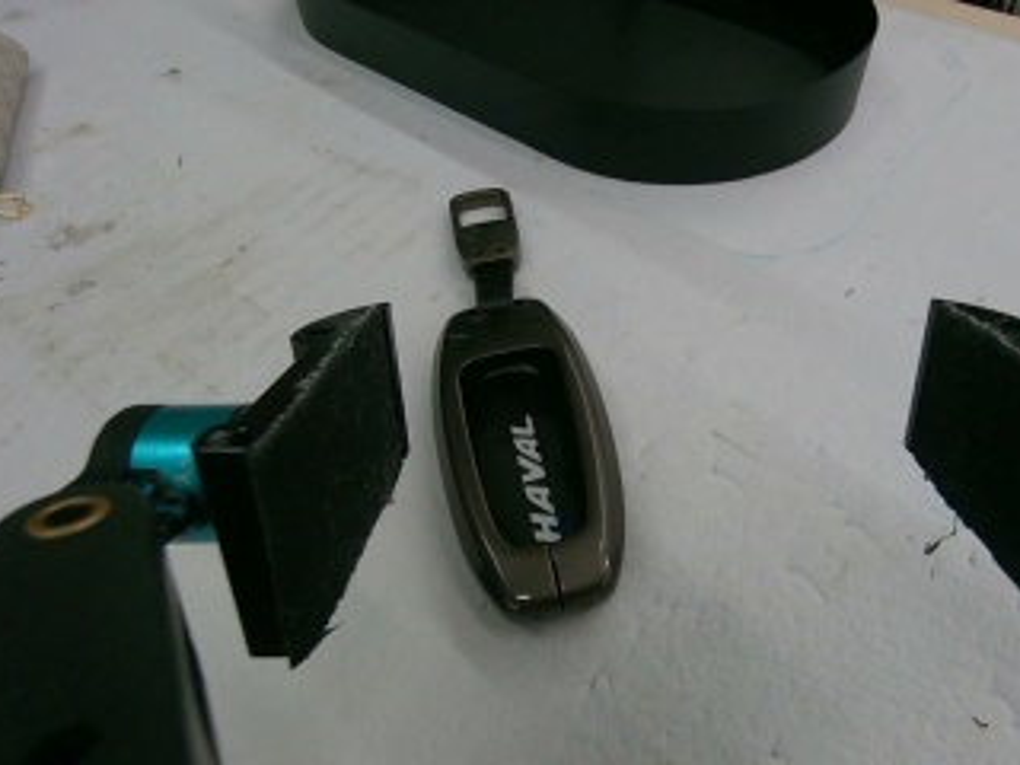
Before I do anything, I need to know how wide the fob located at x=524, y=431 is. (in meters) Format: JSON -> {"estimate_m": 0.038}
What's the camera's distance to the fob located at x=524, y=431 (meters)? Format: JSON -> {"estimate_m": 0.161}
